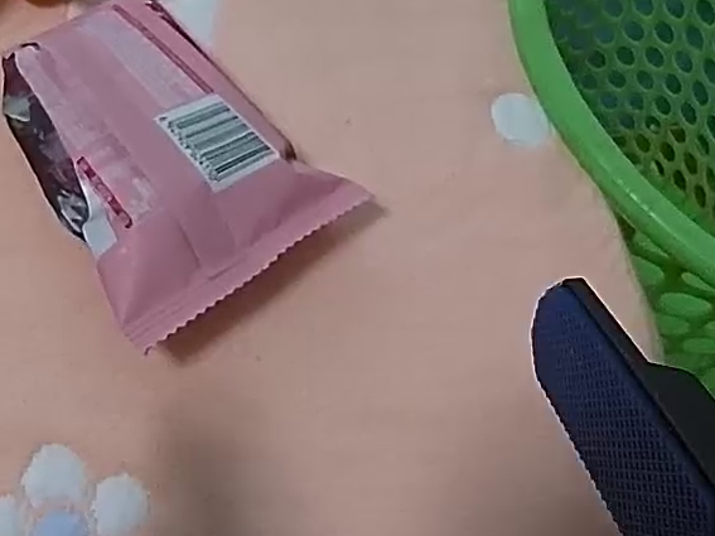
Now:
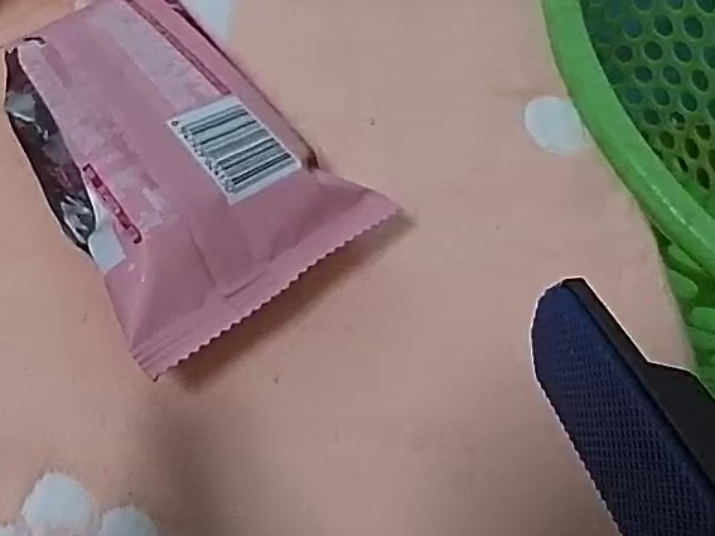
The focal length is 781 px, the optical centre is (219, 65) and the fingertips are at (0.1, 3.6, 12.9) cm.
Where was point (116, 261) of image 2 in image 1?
[109, 245]
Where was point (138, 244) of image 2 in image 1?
[128, 228]
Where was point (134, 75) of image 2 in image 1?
[124, 78]
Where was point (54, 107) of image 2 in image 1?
[50, 108]
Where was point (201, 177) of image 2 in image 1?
[187, 167]
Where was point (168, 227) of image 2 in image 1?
[156, 214]
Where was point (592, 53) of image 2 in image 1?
[556, 54]
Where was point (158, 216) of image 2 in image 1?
[146, 204]
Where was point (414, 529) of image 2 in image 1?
[392, 497]
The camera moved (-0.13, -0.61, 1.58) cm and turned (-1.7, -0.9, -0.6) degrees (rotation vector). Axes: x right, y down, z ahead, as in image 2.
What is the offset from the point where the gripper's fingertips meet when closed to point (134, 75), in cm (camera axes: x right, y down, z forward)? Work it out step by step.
Same point in image 1: (124, 78)
Lens distortion: small
With the camera's turn undone = (124, 78) rotated by (1.7, 0.9, 0.6) degrees = (136, 54)
Parallax in y = 54 - 75 = -21 px
Pixels from centre = 54 - 65 = -11 px
Depth = (focal length * move down - pixels from centre * move ahead) / parallax = (781 * (-0.61) - (-11) * 1.58) / (-21) = (-476.41 - (-17.38)) / (-21) = -459.03 / (-21) = 21.9 cm
Right of the camera = (x - centre x) * depth / focal length = (134 - 219) * 21.9 / 781 = -2.4 cm
Down from the camera = (y - centre y) * depth / focal length = (75 - 65) * 21.9 / 781 = 0.3 cm
Offset = (right, down, depth) - fingertips = (-2.4, 0.3, 21.9) - (0.1, 3.6, 12.9) = (-2.5, -3.3, 9.0) cm
Is that point where the fingertips would close? no
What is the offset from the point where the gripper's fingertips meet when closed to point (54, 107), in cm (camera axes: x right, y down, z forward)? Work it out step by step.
Same point in image 1: (50, 108)
Lens distortion: small
With the camera's turn undone = (50, 108) rotated by (1.7, 0.9, 0.6) degrees = (63, 83)
Parallax in y = 83 - 107 = -24 px
Pixels from centre = 83 - 65 = 18 px
Depth = (focal length * move down - pixels from centre * move ahead) / parallax = (781 * (-0.61) - 18 * 1.58) / (-24) = (-476.41 - 28.44) / (-24) = -504.85 / (-24) = 21.0 cm
Right of the camera = (x - centre x) * depth / focal length = (54 - 219) * 21.0 / 781 = -4.4 cm
Down from the camera = (y - centre y) * depth / focal length = (107 - 65) * 21.0 / 781 = 1.1 cm
Offset = (right, down, depth) - fingertips = (-4.4, 1.1, 21.0) - (0.1, 3.6, 12.9) = (-4.5, -2.5, 8.1) cm
Is that point where the fingertips would close? no
